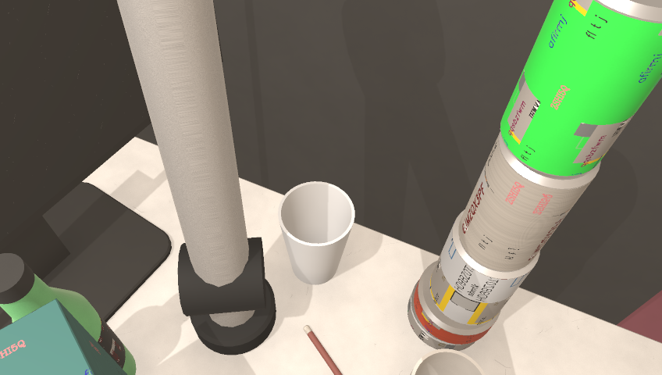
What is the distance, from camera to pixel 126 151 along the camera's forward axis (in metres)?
0.711

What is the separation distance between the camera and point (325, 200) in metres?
0.572

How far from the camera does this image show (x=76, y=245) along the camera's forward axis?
61.5 centimetres

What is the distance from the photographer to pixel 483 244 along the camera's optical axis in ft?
1.335

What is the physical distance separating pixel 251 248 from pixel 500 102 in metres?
0.342

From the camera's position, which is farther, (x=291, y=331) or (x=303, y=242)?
(x=291, y=331)

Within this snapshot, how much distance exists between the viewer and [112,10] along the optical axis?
48.3cm

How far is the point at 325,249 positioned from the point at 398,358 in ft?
0.491

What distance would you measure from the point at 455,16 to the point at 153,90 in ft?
1.185

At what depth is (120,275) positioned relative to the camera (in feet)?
1.954

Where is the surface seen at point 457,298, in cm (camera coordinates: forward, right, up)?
(47.9, 11.5, -10.1)

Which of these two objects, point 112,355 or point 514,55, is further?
point 514,55

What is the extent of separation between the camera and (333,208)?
576 millimetres

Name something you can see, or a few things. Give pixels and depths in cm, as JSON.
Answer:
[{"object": "can", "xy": [515, 210], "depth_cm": 35.9}, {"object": "cup", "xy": [315, 224], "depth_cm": 60.7}]

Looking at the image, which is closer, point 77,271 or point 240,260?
point 240,260

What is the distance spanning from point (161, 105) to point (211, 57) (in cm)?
4.3

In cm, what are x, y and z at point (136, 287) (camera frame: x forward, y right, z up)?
(59.0, -21.7, -11.1)

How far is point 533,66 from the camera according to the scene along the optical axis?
0.294 metres
